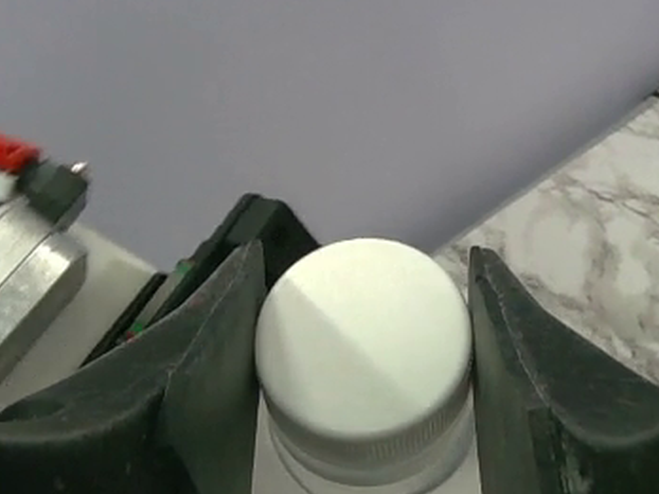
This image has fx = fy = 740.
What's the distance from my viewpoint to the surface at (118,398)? I'd say 83 mm.
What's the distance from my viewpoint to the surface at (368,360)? I'd say 131 mm.
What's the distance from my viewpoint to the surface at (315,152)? I'd say 697 mm.
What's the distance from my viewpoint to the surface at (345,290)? I'd say 139 mm.
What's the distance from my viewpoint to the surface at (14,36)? I'd say 545 mm.
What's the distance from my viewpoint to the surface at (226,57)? I'd say 615 mm.
